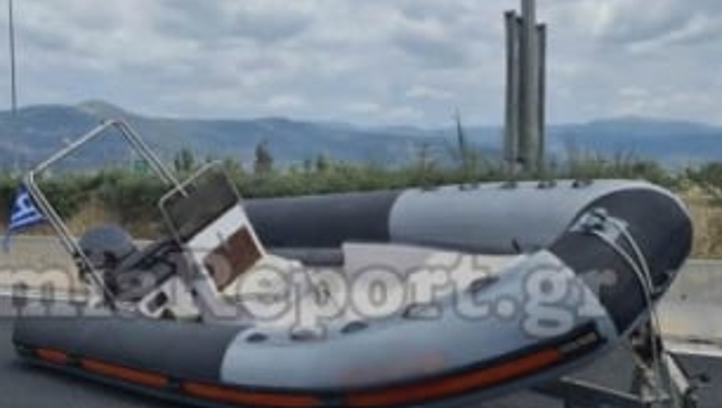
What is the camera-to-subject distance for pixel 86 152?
9.01m

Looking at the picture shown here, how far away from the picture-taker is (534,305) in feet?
15.4

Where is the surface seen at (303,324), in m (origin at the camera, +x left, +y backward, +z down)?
(0.34, -6.26, 0.70)

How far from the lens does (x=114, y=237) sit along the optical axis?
311 inches

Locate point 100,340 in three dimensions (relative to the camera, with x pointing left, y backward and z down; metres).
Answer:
(1.64, -6.63, 0.86)

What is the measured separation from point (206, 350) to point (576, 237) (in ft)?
7.02

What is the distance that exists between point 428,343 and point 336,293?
215cm

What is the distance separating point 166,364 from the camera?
19.9ft

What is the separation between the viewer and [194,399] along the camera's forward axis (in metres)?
5.92

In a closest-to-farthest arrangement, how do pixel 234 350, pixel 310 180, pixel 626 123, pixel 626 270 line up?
pixel 626 270, pixel 234 350, pixel 310 180, pixel 626 123

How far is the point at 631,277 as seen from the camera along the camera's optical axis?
4805 millimetres

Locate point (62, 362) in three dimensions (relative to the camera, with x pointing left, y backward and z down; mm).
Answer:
(1980, -6954, 1051)

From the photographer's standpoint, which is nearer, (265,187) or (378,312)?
(378,312)

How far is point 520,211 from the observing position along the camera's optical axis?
6320 millimetres

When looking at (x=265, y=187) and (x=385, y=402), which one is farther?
(x=265, y=187)

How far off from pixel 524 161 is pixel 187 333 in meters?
6.39

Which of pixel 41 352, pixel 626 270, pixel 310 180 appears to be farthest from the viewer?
pixel 310 180

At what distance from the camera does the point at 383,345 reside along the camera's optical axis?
499cm

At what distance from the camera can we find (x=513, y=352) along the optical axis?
15.3 feet

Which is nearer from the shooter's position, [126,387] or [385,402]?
[385,402]

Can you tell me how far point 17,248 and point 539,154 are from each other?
7117 millimetres

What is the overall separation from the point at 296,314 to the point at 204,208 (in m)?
1.05

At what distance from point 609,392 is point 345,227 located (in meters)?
2.85
